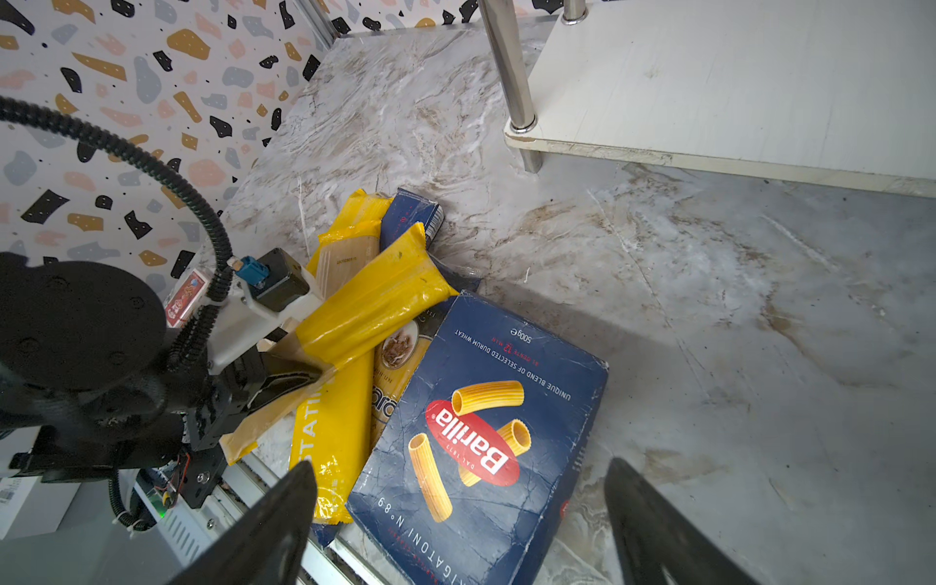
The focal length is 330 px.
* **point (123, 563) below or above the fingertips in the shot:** below
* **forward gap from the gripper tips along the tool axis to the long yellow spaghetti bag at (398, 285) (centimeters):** 23.5
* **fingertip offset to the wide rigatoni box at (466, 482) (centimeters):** right: 0.3, down: 14.4 and forward: 9.9
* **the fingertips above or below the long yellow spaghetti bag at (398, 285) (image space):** below
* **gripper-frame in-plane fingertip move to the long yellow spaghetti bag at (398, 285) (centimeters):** left: 6.6 and down: 5.5
